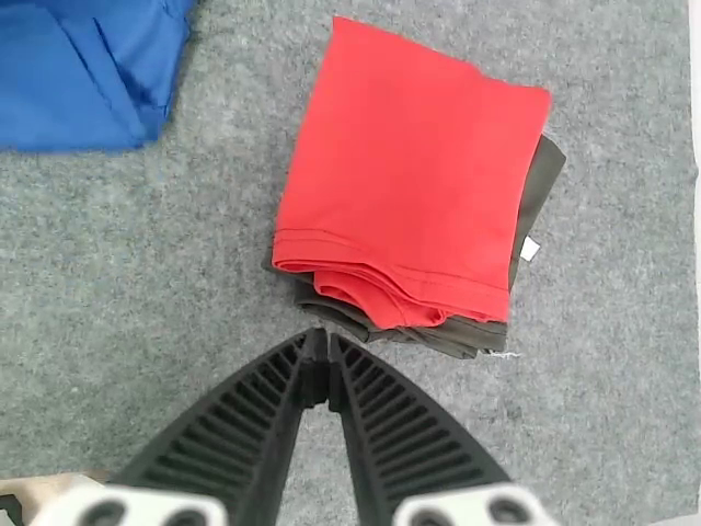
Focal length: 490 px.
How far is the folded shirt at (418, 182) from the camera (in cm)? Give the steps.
Real size ≈ 18.6 cm
Opposite edges: (367, 340), (458, 60)
Size in pixels = sqrt((458 - 367)^2 + (340 - 60)^2) = 294 px
Distance from the camera = focal length * real size / size in pixels = 490 * 18.6 / 294 = 31.0 cm
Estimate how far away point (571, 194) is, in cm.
38.8
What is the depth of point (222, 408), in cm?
9.7
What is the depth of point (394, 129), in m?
0.292
